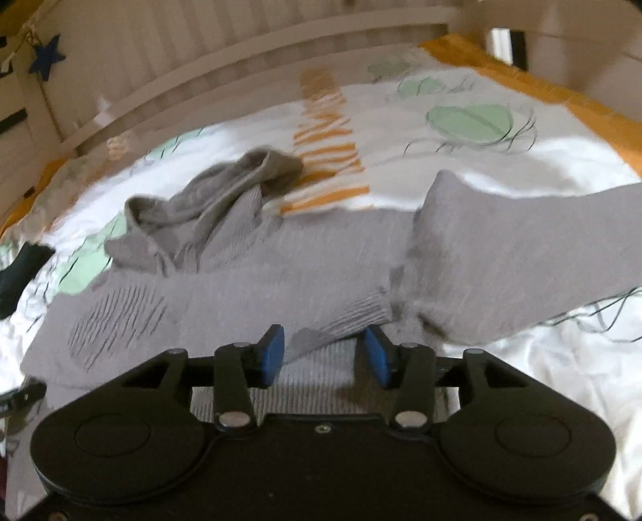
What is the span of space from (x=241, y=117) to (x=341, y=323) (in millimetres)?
671

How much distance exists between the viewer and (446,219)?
181mm

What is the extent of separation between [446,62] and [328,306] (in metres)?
0.825

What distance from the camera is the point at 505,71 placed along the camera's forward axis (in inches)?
19.44

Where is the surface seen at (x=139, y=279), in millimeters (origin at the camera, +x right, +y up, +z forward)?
(-188, -14, 259)

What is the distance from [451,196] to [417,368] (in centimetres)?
14.9

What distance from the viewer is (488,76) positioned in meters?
0.478

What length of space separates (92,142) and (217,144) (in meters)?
0.986

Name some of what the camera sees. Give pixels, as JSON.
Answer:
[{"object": "dark blue star", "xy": [46, 56]}]

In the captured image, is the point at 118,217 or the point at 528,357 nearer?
the point at 528,357

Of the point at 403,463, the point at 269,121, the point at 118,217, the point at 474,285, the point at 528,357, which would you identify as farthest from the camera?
the point at 269,121

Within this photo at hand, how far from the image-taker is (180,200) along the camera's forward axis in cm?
33.3

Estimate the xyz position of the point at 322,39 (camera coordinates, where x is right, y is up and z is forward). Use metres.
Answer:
(-0.012, 0.769, 0.809)

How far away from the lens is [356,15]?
2.383 ft

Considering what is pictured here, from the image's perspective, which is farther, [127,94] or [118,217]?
[127,94]

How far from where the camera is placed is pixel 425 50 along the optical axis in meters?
0.711

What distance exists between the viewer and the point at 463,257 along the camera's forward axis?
161mm

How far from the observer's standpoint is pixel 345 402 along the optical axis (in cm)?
13.3
